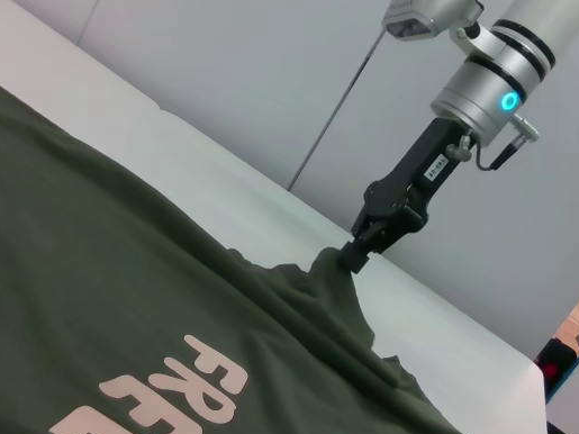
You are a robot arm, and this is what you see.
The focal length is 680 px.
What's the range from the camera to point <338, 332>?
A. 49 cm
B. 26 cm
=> A
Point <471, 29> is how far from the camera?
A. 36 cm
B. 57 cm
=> B
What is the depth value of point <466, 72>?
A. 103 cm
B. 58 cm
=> B
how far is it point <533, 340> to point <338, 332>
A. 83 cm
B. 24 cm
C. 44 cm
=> C
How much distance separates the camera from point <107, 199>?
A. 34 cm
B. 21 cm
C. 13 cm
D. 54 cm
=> D
